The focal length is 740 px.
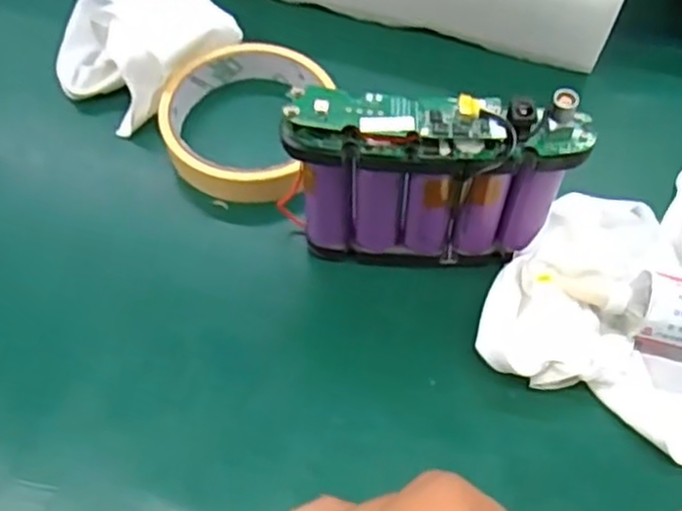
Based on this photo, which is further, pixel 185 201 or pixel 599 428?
pixel 185 201

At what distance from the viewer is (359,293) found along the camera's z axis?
13.67 inches

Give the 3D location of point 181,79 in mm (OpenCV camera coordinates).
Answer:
(-79, -88, 387)

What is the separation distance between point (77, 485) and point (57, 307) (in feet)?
0.276

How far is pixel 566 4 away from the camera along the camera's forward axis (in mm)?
390

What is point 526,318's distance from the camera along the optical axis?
0.314 meters

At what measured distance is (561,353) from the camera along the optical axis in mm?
302

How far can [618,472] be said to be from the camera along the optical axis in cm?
29.4

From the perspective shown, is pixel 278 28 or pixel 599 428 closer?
pixel 599 428

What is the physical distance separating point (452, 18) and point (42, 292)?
25.6 cm

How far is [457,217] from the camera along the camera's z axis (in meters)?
0.318

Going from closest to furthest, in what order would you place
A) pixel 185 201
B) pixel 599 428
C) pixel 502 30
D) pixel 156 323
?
pixel 599 428, pixel 156 323, pixel 185 201, pixel 502 30

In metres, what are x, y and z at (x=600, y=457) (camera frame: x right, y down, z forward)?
(0.109, 0.085, 0.298)

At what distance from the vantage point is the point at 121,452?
1.007 ft

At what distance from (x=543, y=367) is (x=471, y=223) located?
0.229ft

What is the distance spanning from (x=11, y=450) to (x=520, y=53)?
0.323m

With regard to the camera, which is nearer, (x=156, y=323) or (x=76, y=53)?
(x=156, y=323)

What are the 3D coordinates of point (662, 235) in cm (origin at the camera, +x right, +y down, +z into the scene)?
(15.7, -1.0, 35.2)

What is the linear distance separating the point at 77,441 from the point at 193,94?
0.606ft

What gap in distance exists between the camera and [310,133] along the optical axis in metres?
0.284

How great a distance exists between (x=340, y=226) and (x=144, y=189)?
0.109 metres

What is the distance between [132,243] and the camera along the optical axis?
360mm

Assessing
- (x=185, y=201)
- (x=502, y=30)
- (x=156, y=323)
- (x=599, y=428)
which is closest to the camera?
(x=599, y=428)
